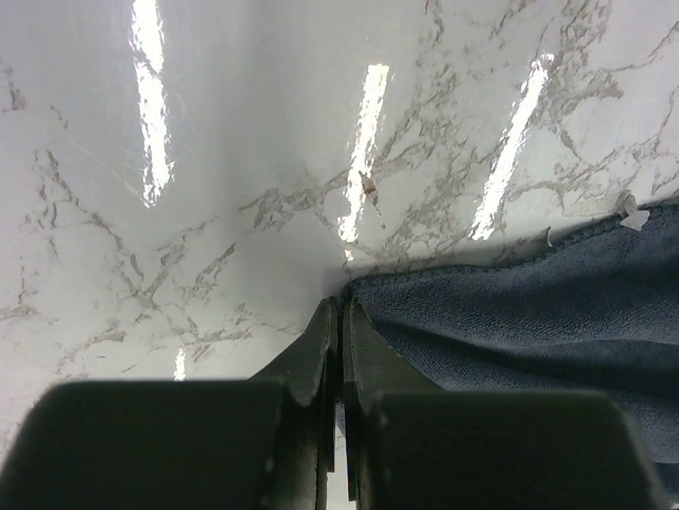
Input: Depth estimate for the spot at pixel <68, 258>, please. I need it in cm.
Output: Around 12.2 cm.
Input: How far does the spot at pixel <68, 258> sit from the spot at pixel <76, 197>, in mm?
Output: Approximately 21 mm.
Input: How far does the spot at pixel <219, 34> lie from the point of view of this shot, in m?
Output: It's about 0.098 m away.
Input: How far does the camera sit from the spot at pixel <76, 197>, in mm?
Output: 113 mm, roughly.
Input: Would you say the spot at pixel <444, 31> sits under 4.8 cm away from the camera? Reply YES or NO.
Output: NO
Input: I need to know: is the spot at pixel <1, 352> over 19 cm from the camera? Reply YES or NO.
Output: NO
